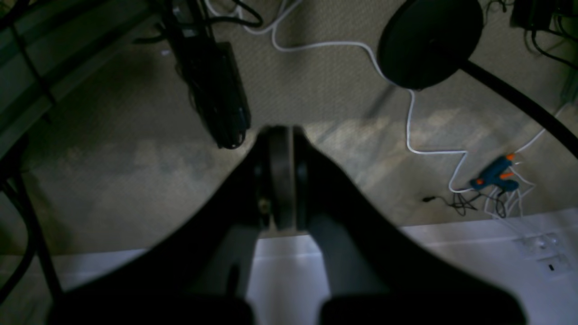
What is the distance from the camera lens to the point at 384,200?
97.2 cm

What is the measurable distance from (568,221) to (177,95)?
1.815m

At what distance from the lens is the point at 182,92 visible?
2.023 feet

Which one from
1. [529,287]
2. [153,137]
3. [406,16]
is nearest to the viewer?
[406,16]

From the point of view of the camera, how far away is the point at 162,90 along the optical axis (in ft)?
1.996

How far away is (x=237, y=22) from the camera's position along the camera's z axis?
1.684 ft

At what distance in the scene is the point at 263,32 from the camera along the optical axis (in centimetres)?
53.2

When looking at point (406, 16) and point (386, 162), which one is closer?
point (406, 16)

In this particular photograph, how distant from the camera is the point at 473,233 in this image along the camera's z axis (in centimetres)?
114.9

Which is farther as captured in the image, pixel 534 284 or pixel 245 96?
pixel 534 284

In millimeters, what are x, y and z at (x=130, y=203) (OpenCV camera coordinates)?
(-569, 145, 880)

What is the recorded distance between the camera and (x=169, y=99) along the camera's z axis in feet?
2.056

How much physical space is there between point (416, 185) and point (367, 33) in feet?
2.001

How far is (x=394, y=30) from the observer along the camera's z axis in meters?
0.523

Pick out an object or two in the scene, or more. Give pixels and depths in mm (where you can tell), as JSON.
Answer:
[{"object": "blue-and-orange glue gun", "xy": [494, 173], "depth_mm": 854}, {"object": "thin white cord", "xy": [409, 114]}]

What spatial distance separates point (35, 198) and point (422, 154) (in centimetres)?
132.0

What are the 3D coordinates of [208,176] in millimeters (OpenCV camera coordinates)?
(-270, 46, 822)

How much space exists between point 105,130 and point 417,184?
1024 millimetres
